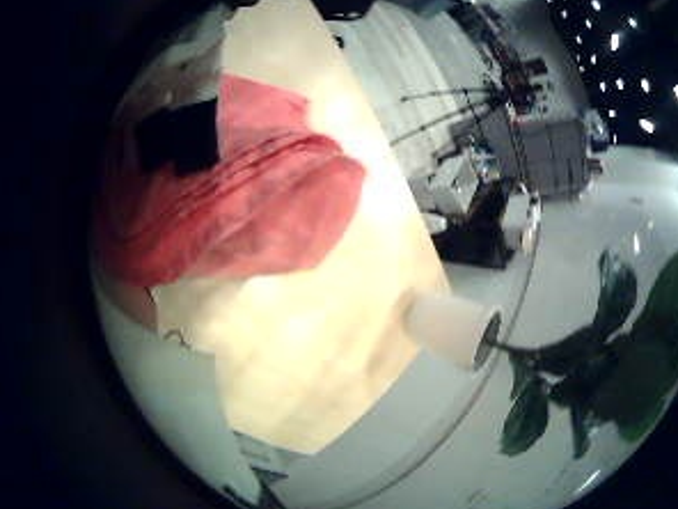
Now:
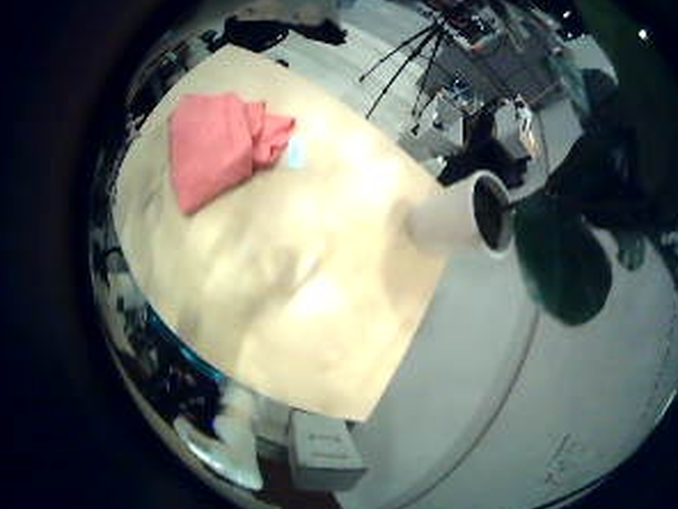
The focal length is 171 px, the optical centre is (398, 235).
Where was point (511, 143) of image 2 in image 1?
[512, 234]
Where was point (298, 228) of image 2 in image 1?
[302, 305]
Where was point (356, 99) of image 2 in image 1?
[389, 116]
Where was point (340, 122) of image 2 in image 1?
[384, 183]
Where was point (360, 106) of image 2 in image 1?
[391, 125]
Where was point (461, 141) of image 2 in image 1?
[467, 206]
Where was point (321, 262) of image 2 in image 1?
[316, 342]
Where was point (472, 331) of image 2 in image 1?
[416, 390]
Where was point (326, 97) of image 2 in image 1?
[380, 140]
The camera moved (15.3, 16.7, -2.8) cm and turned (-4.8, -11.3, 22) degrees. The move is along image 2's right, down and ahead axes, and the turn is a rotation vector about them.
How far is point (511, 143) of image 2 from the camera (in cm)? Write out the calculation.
In image 1: (512, 234)
Lens distortion: too large to triangulate
Depth ≈ 81.1 cm
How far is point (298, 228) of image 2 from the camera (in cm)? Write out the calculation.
In image 1: (302, 305)
Lens distortion: too large to triangulate
Depth ≈ 34.2 cm
